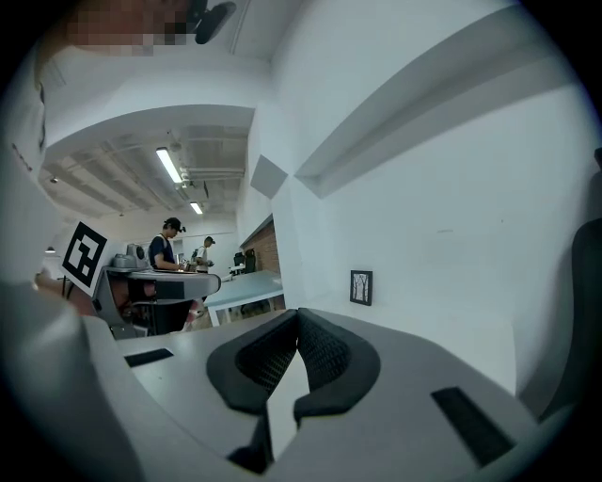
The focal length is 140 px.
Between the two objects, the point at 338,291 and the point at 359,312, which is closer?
the point at 359,312

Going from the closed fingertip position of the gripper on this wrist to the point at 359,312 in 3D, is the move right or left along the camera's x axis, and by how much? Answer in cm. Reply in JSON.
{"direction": "right", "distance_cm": 26.1}

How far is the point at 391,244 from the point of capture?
49.0 cm

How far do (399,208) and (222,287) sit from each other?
65.34 inches

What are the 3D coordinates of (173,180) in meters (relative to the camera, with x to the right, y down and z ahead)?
(-2.708, -1.285, 2.331)

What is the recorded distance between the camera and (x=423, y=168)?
0.344 m

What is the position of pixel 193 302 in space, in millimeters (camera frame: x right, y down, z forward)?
(-142, 84, 155)

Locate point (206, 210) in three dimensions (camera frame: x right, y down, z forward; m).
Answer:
(-3.401, -1.084, 4.608)

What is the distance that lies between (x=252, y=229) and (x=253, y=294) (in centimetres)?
149.3

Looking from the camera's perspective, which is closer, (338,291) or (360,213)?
(360,213)

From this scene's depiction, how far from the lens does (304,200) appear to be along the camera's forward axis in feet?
2.619

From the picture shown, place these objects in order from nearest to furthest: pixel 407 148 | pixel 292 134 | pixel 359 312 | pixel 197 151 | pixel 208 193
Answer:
1. pixel 407 148
2. pixel 359 312
3. pixel 292 134
4. pixel 197 151
5. pixel 208 193

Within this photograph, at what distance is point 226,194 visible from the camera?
13.194 ft

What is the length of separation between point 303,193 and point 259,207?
3.776ft

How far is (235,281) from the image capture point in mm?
1616

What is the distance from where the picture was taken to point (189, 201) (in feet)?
11.261

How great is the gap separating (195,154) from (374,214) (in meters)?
3.326

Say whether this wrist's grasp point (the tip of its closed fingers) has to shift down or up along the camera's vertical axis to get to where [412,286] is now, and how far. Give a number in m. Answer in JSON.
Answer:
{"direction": "down", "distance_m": 0.114}

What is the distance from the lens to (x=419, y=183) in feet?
1.199

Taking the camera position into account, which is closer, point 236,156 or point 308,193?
point 308,193

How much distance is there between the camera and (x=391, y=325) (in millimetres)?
442

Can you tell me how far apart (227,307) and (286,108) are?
4.902 ft

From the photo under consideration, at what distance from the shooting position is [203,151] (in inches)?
86.36

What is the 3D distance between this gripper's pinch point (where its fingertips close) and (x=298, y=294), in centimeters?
76.9

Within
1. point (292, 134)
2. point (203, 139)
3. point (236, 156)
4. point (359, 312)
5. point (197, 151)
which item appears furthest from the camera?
point (236, 156)

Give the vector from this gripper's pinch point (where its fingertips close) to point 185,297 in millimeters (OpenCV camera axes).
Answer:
(-122, 13, 23)

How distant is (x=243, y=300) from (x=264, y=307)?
5.469 ft
